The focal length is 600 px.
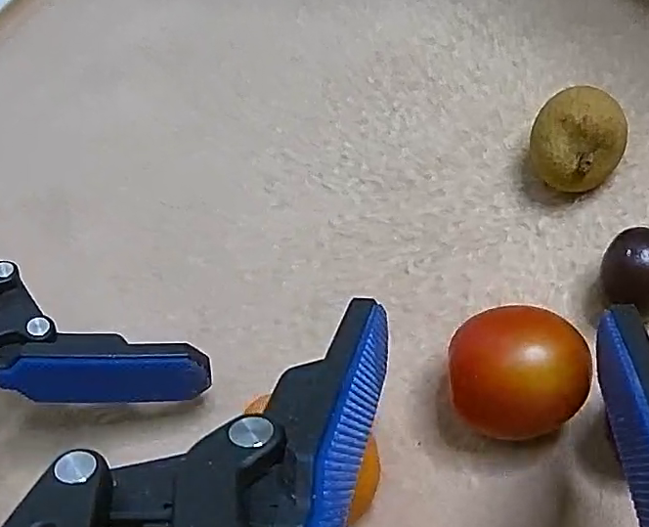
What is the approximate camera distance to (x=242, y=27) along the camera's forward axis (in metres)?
0.242

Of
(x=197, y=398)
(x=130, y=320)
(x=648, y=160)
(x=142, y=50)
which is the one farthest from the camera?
(x=142, y=50)

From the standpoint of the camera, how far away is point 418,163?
0.181 meters

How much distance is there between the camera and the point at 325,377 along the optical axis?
0.327 ft

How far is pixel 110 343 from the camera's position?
0.156m

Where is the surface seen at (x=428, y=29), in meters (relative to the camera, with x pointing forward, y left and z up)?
(0.201, -0.035, 0.083)

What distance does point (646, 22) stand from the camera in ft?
0.545

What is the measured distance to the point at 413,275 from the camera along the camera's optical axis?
0.549ft

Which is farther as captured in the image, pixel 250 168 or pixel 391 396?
pixel 250 168

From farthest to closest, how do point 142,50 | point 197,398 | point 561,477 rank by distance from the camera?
point 142,50 → point 197,398 → point 561,477

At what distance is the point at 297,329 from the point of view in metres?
0.175

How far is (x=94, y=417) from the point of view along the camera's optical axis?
0.190 metres

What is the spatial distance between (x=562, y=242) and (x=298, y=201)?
8.4cm

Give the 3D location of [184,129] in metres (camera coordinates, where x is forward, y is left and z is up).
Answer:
(0.229, 0.057, 0.050)

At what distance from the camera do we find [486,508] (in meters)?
0.135

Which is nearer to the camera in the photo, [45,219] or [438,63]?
[438,63]

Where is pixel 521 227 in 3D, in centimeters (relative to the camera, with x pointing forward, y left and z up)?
(16.0, -5.4, 1.0)

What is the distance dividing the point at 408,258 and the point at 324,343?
0.034 meters

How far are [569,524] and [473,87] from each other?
135mm

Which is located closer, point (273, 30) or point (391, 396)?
point (391, 396)

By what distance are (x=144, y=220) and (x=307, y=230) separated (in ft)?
0.226

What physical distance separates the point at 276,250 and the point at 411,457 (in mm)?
76

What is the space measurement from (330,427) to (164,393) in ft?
0.288
